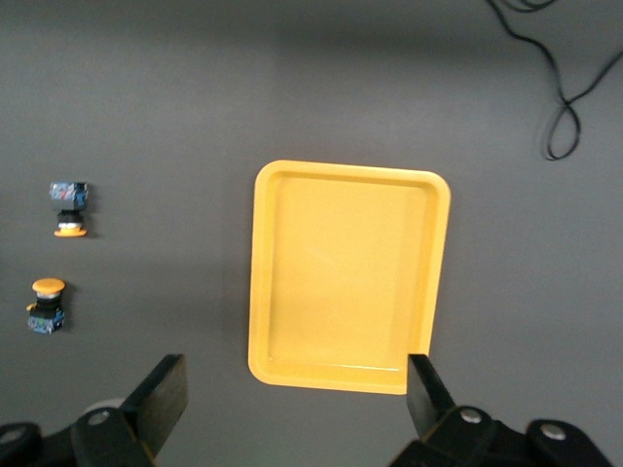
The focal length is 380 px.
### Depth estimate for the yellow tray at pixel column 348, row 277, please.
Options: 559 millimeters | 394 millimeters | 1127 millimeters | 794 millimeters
559 millimeters

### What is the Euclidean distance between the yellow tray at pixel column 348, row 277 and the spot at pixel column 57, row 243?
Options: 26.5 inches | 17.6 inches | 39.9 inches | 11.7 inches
17.6 inches

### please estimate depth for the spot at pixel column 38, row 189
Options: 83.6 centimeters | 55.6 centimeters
55.6 centimeters

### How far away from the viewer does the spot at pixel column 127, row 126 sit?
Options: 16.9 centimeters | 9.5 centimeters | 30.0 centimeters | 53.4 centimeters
53.4 centimeters

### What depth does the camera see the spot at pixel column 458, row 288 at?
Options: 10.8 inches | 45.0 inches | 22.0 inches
22.0 inches

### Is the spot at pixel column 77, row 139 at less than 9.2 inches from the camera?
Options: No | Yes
No

